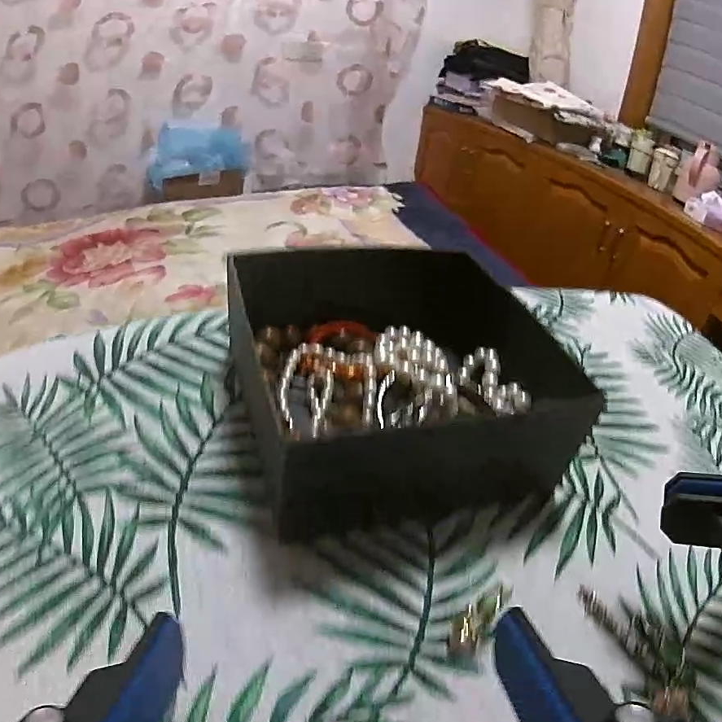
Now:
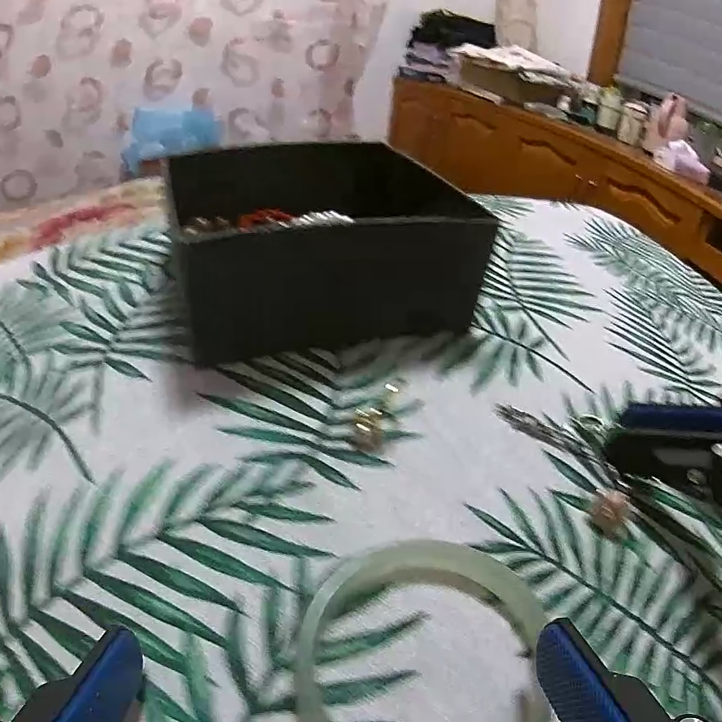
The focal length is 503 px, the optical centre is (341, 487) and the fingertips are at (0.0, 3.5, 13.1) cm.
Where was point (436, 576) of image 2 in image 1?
out of view
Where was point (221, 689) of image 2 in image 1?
out of view
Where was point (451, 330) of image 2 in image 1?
[537, 495]
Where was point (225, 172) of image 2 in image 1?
[294, 275]
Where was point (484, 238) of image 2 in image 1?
[588, 421]
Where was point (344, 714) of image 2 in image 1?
out of view
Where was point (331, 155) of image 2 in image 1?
[404, 264]
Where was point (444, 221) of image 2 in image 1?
[553, 409]
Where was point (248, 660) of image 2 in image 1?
out of view
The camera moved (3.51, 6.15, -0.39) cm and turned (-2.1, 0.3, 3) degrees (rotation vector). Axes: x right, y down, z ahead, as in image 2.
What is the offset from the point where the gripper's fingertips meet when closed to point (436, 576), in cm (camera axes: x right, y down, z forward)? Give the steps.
Same point in image 1: out of view, so can't triangulate
Depth by eye ≈ 14.1 cm
Right of the camera = (x − centre x) × depth ÷ focal length = (436 − 341) × 14.1 ÷ 503 = 2.7 cm
Down from the camera = (y − centre y) × depth ÷ focal length = (576 − 487) × 14.1 ÷ 503 = 2.5 cm
From the fingertips = (right, down, depth) − fingertips = (2.7, 2.5, 14.1) − (0.0, 3.5, 13.1) = (2.7, -1.0, 1.0) cm
Is that point where the fingertips would close? maybe
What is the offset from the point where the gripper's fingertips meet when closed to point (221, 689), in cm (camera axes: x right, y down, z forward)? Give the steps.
Same point in image 1: out of view, so can't triangulate
Depth by eye ≈ 11.7 cm
Right of the camera ≈ -3.0 cm
Down from the camera ≈ 5.1 cm
From the fingertips = (right, down, depth) − fingertips = (-3.0, 5.1, 11.7) − (0.0, 3.5, 13.1) = (-3.0, 1.6, -1.4) cm
Is that point where the fingertips would close? maybe
